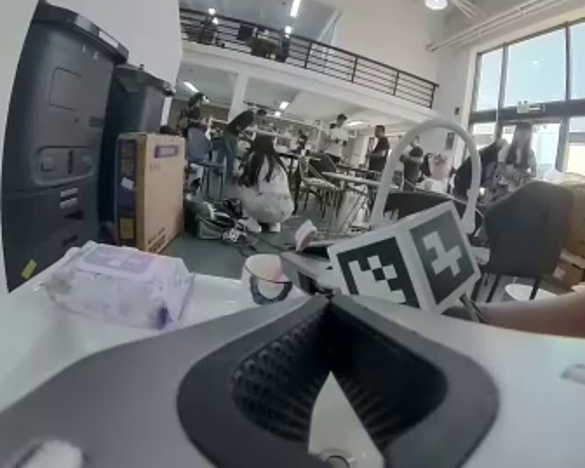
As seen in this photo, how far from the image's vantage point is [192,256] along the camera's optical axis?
1674 millimetres

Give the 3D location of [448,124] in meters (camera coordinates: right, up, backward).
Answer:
(0.230, 0.156, -0.320)

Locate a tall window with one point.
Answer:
[544,98]

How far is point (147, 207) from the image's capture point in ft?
4.275

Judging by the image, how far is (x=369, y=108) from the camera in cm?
590.8

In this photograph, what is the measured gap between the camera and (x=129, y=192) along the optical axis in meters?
1.219

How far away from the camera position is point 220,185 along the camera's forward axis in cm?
350.8

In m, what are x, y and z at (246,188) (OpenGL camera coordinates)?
(-0.413, 0.391, -2.308)

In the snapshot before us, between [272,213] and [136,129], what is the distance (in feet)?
4.105

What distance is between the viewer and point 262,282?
1.114ft

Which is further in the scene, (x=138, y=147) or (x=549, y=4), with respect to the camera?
(x=549, y=4)

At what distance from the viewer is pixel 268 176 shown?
2160mm

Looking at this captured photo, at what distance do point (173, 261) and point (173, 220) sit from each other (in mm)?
1504

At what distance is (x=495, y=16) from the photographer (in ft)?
10.667

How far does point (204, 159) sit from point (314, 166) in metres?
1.429

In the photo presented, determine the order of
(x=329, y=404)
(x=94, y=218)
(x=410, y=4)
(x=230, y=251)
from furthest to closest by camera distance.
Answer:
(x=410, y=4) → (x=230, y=251) → (x=94, y=218) → (x=329, y=404)

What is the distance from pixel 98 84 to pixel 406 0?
7.713 metres

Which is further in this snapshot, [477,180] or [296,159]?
[296,159]
